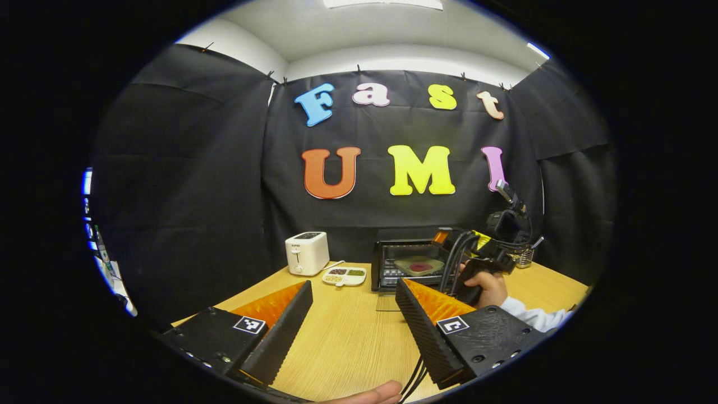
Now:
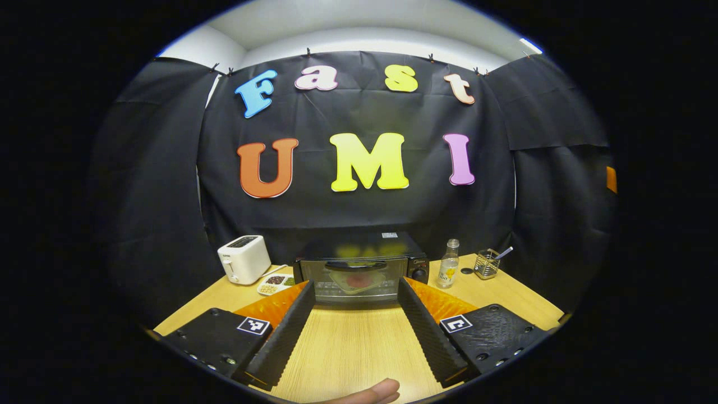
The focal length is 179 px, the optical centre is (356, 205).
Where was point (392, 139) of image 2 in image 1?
[440, 152]
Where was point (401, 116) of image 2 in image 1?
[446, 132]
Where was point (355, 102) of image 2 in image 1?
[406, 118]
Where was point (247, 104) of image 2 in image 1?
[308, 113]
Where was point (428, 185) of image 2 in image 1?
[471, 191]
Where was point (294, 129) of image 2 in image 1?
[355, 139]
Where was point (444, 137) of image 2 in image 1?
[482, 149]
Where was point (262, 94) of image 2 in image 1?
[323, 105]
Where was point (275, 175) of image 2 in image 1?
[339, 179]
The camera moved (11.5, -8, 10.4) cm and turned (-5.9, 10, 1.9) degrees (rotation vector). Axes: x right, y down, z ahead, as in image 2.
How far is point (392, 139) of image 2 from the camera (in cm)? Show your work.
Match in image 1: (440, 152)
Lens distortion: too large to triangulate
Estimated depth ≈ 72.8 cm
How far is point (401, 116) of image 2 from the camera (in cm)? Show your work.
Match in image 1: (446, 132)
Lens distortion: too large to triangulate
Estimated depth ≈ 73.4 cm
